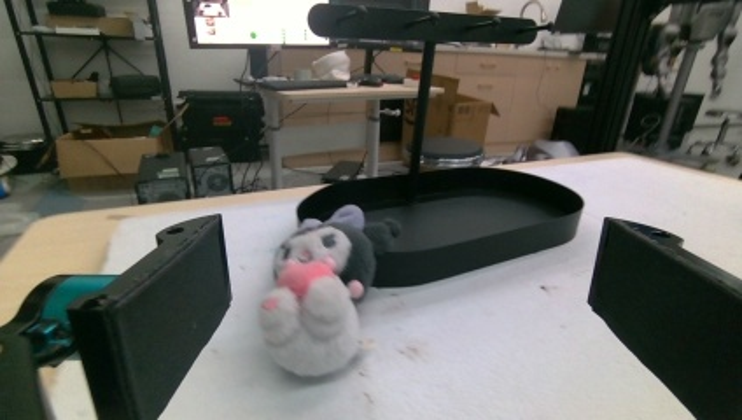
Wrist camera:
**Question:** Tell me the coordinates of the small plush keychain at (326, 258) in the camera's frame of reference, where the axes are x right, y up, z backward, in centimetres.
**Answer:** (-2.4, -2.8, -21.2)

**Question:** Compute the position of the small plush doll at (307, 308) relative to the camera in centimetres. Axis convention: x right, y up, z backward.
**Answer:** (-2.9, -4.7, -17.6)

